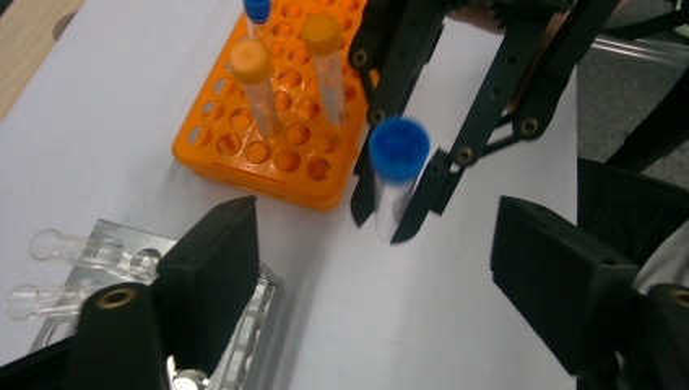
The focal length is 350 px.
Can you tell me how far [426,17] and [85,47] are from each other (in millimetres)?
364

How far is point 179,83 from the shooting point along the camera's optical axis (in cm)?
32.5

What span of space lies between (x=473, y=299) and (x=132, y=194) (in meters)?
0.283

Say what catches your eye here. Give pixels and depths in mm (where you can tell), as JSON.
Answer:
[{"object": "orange tube rack", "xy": [277, 153], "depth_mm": 249}, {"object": "blue-capped tube", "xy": [257, 13]}]

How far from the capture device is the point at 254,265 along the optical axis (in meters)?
0.097

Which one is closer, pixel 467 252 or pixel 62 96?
pixel 467 252

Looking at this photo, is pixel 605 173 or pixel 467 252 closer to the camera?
pixel 467 252

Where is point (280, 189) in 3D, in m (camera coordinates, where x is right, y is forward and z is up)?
(-0.043, 0.242, 0.003)

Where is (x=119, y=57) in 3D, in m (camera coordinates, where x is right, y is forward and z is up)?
(-0.214, 0.334, 0.131)

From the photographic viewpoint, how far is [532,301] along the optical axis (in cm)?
8.3

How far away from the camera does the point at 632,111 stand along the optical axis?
114.3 centimetres

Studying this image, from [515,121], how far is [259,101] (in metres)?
0.144

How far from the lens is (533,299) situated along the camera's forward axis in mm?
82

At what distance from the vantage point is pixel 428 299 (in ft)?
0.864

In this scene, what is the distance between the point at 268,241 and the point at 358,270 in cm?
7.3

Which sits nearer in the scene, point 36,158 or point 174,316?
point 174,316

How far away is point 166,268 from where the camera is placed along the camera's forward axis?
66 mm

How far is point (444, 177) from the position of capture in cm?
13.2
